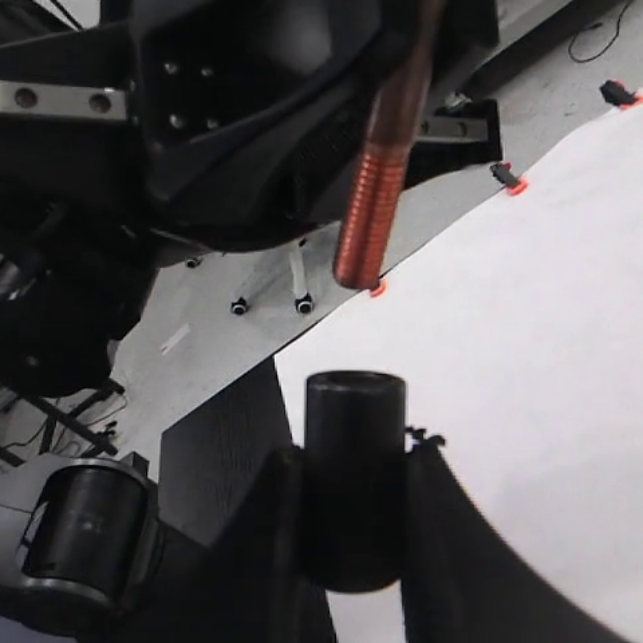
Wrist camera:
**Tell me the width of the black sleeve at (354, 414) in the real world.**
0.6 in.

